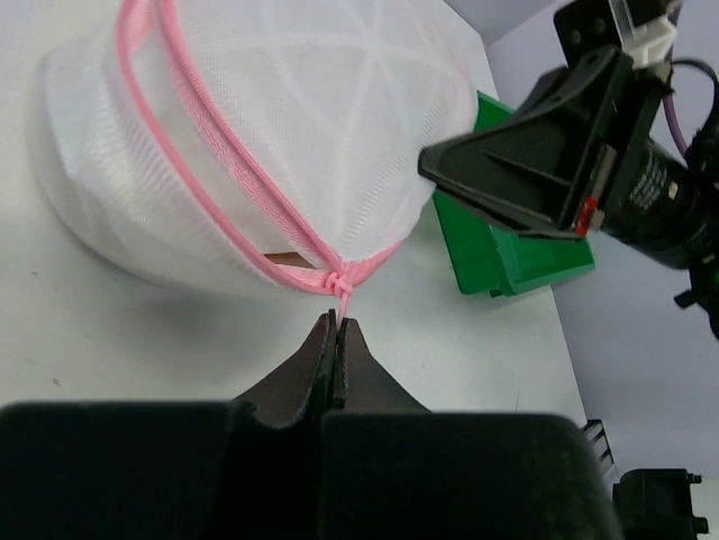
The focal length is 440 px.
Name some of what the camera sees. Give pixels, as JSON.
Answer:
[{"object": "thin pink cord", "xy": [343, 303]}]

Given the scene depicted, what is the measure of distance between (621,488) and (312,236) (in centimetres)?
44.5

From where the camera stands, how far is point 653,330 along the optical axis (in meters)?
0.660

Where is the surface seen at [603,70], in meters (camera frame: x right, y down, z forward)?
(0.128, -0.105, 0.226)

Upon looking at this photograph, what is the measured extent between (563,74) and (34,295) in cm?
30.4

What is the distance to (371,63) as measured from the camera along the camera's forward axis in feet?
0.638

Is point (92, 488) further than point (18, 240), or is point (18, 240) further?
point (18, 240)

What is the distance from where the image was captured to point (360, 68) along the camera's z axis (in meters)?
0.189

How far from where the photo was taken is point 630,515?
396 millimetres

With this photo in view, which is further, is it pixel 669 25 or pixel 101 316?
pixel 669 25

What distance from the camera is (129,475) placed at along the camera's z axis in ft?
0.100

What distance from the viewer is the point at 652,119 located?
0.732 feet

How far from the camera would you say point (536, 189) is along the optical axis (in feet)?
0.763

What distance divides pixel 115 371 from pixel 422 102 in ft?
0.662

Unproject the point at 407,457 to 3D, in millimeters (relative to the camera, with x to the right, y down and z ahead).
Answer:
(4, 13, 31)

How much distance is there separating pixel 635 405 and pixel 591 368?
0.079 m

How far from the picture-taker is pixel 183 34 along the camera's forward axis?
0.140 metres

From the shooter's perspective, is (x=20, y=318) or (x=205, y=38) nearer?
(x=205, y=38)
